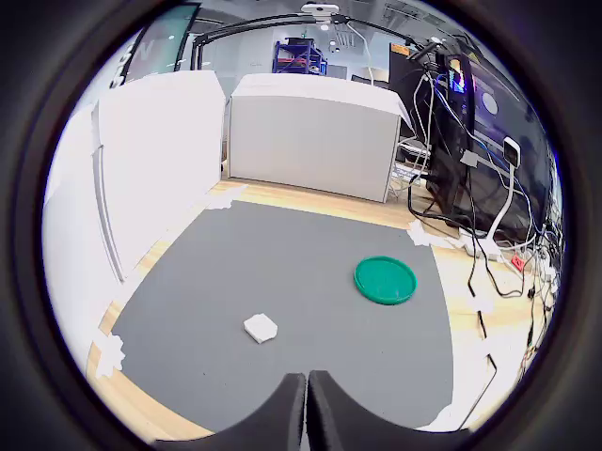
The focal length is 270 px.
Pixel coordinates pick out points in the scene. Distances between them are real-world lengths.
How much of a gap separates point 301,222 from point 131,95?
0.356m

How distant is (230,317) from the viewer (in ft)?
0.848

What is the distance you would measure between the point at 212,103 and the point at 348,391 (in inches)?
19.78

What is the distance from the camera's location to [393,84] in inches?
20.71

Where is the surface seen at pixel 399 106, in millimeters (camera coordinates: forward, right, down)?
(414, 181, -240)

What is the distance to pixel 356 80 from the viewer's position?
144.6 centimetres

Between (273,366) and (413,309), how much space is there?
0.177 m

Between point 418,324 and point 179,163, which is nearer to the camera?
point 418,324

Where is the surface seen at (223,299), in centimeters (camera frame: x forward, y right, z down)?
(27.8, -8.9, 7.4)

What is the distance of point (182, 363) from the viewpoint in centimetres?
19.5

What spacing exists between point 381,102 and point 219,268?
392 millimetres

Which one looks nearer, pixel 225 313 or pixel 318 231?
pixel 225 313

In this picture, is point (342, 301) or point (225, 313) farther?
point (342, 301)

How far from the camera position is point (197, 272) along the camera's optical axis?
1.015ft

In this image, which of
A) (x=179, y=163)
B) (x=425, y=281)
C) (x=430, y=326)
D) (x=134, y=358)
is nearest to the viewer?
(x=134, y=358)

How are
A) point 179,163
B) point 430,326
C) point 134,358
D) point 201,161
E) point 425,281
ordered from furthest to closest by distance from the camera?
1. point 201,161
2. point 179,163
3. point 425,281
4. point 430,326
5. point 134,358

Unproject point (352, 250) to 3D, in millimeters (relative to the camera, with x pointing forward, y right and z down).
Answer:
(375, 68, 25)

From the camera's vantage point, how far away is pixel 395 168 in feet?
2.335

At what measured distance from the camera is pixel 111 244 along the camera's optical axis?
0.759 ft

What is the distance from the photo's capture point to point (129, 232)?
0.273m

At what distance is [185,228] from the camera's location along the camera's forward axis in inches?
15.24

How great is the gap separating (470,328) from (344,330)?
0.178 meters

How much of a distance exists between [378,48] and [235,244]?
4.193 metres
